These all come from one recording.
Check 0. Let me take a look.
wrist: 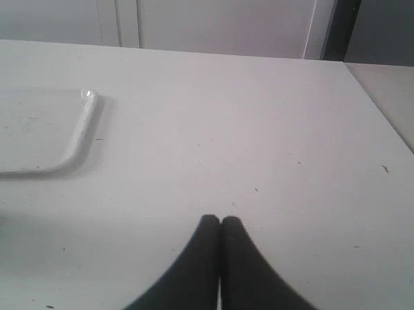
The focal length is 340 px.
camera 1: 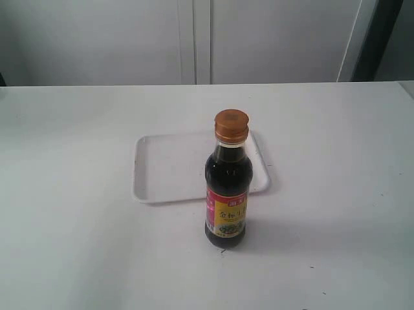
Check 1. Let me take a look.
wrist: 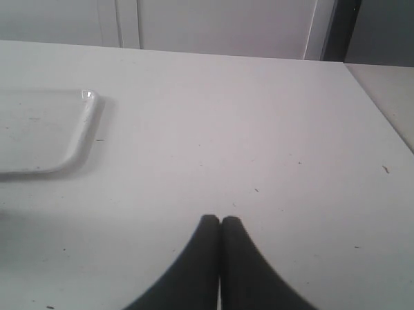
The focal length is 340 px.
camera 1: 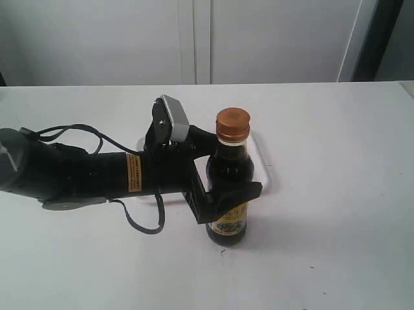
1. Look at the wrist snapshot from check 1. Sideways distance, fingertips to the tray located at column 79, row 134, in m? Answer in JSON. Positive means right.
{"right_m": -0.171}
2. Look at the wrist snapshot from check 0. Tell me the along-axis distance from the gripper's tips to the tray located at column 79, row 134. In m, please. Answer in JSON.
{"estimate_m": 0.307}
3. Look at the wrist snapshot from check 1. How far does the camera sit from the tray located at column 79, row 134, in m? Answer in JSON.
{"estimate_m": 0.427}
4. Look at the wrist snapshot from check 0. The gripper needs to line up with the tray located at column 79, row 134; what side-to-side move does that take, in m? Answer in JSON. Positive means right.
{"right_m": -0.171}
